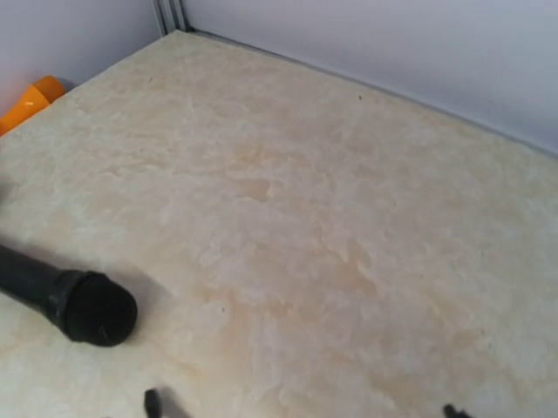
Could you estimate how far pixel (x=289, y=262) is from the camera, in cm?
Roughly 32.9 cm.

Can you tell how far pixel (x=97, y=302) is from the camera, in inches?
I'd estimate 10.6 in.

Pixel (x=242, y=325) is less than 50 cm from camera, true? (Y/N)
Y

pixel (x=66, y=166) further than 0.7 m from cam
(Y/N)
N

